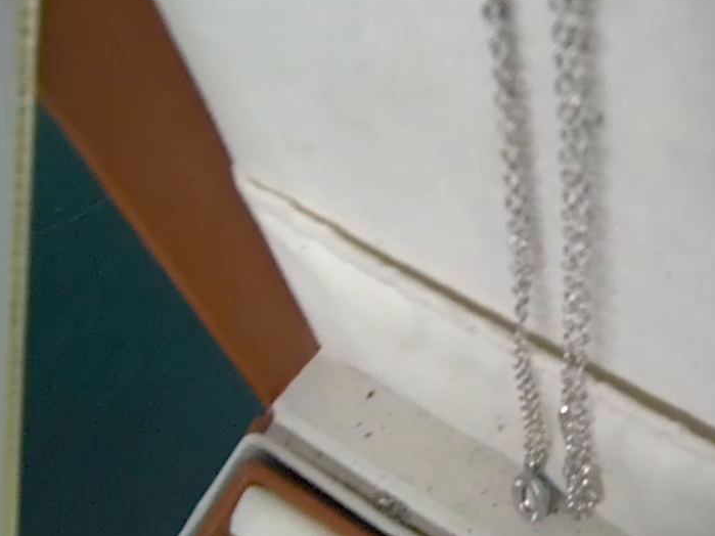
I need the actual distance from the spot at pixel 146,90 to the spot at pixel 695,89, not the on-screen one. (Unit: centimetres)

approximately 9.2 centimetres

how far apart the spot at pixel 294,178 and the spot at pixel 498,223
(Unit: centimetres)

approximately 4.6 centimetres

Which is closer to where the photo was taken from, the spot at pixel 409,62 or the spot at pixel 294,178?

the spot at pixel 409,62

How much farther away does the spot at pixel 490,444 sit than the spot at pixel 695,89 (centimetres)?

approximately 10.0 centimetres

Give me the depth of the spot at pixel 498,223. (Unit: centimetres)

approximately 10.5 centimetres

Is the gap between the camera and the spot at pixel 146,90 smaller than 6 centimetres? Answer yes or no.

no

